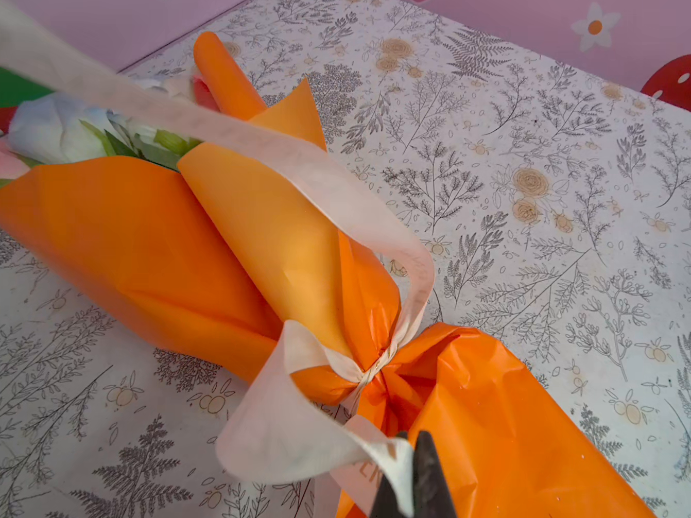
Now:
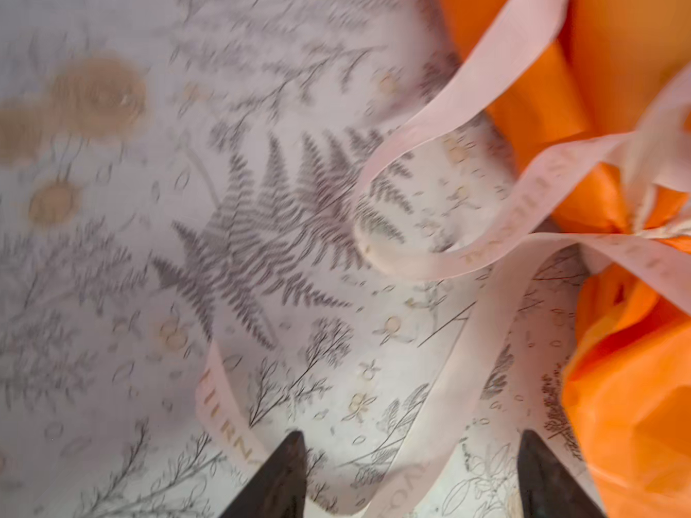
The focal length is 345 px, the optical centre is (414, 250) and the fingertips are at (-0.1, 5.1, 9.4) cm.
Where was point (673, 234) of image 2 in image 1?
[392, 353]
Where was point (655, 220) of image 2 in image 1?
[372, 357]
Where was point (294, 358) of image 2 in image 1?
out of view
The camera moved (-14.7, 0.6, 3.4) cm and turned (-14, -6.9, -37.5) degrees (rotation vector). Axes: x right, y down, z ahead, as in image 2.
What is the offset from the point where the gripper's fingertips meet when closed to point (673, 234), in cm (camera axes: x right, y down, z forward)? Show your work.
Match in image 1: (392, 353)
Lens distortion: small
With the camera's turn undone = (392, 353) rotated by (14, 6.9, 37.5) degrees = (401, 251)
Parallax in x = 401 - 673 = -272 px
Pixels from centre = 401 - 414 = -13 px
Depth = (focal length * move right - pixels from centre * move ahead) / parallax = (345 * (-14.7) - (-13) * 3.4) / (-272) = (-5071.5 - (-44.2)) / (-272) = -5027.3 / (-272) = 18.5 cm
Right of the camera = (x - centre x) * depth / focal length = (673 - 414) * 18.5 / 345 = 13.9 cm
Down from the camera = (y - centre y) * depth / focal length = (234 - 250) * 18.5 / 345 = -0.9 cm
From the fingertips = (right, down, depth) - fingertips = (13.9, -0.9, 18.5) - (-0.1, 5.1, 9.4) = (14.0, -6.0, 9.1) cm
Between the fingers? no
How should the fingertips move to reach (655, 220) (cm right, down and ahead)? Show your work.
Match in image 1: (372, 357)
Lens distortion: small
With the camera's turn undone = (372, 357) rotated by (14, 6.9, 37.5) degrees = (384, 242)
Parallax in x = 384 - 655 = -271 px
Pixels from centre = 384 - 414 = -30 px
Depth = (focal length * move right - pixels from centre * move ahead) / parallax = (345 * (-14.7) - (-30) * 3.4) / (-271) = (-5071.5 - (-102)) / (-271) = -4969.5 / (-271) = 18.3 cm
Right of the camera = (x - centre x) * depth / focal length = (655 - 414) * 18.3 / 345 = 12.8 cm
Down from the camera = (y - centre y) * depth / focal length = (220 - 250) * 18.3 / 345 = -1.6 cm
From the fingertips = (right, down, depth) - fingertips = (12.8, -1.6, 18.3) - (-0.1, 5.1, 9.4) = (12.9, -6.7, 8.9) cm
Between the fingers? no
